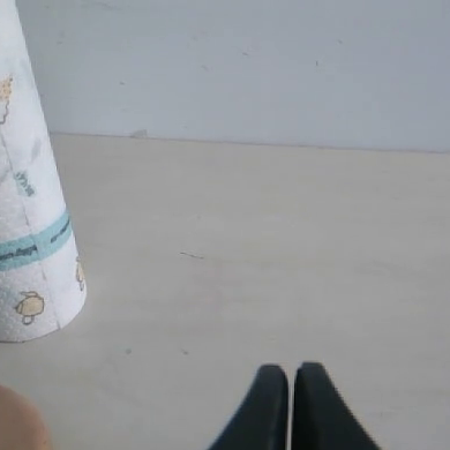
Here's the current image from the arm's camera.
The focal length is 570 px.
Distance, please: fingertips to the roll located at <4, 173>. 29.6 cm away.
